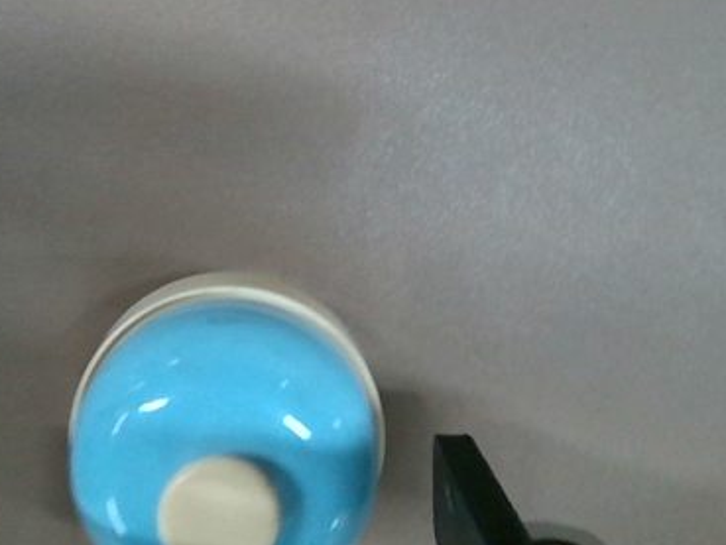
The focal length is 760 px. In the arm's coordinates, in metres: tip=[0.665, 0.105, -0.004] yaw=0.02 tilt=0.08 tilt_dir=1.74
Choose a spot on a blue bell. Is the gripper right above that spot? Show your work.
Blue bell: pixel (225, 473)
Spot straight below the gripper: (208, 451)
Error right in the image ≈ 0.005 m
Error up in the image ≈ 0.011 m (measured in the arm's xy plane; from this camera angle, the point appears below the landing spot)
Image right, in the arm's axes = (cos(yaw), sin(yaw)) = (cos(0.02), sin(0.02)) = (1.000, 0.020)
Image up, in the arm's axes = (-sin(yaw), cos(yaw)) = (-0.020, 1.000)
Move = error right · image right + error up · image up = 0.005 · (1.000, 0.020) + 0.011 · (-0.020, 1.000) = (0.005, 0.011) m
New position = tip + move = (0.665, 0.105) + (0.005, 0.011) = (0.670, 0.116) m
Distance to move = √(0.005² + 0.011²) = 0.012 m
Lined up (within 0.02 m)? 0.012 < 0.02, so yes
